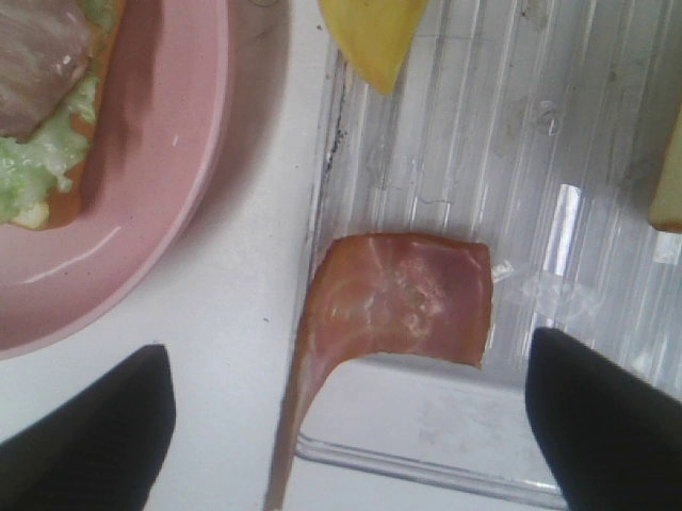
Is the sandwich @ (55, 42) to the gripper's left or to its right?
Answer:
My answer: left.
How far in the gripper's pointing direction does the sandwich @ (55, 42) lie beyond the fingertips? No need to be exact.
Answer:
Estimated 7 cm.
